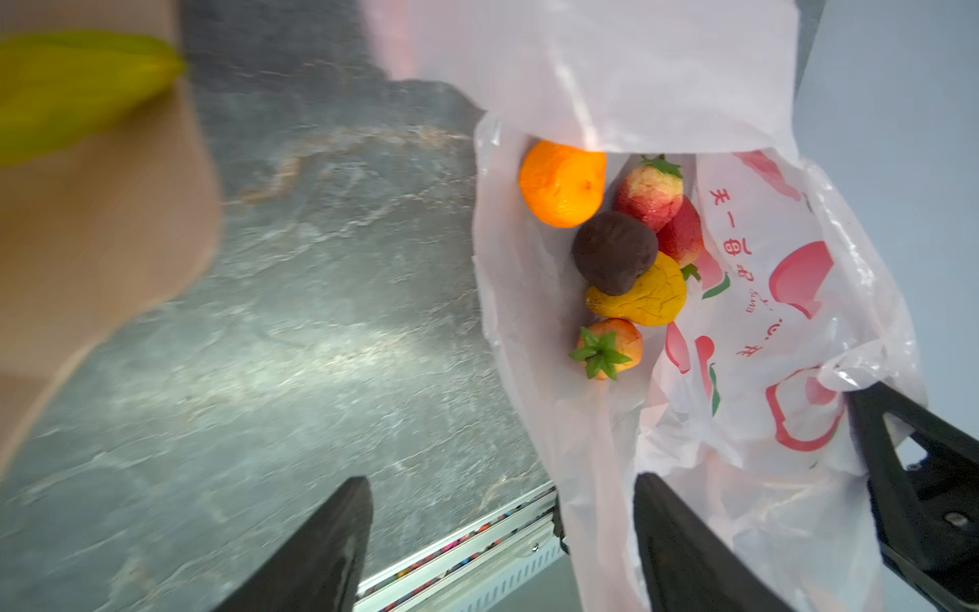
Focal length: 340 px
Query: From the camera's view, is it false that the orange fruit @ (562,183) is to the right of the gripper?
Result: no
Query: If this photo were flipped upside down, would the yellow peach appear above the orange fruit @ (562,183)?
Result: yes
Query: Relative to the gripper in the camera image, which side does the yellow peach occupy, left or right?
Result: right
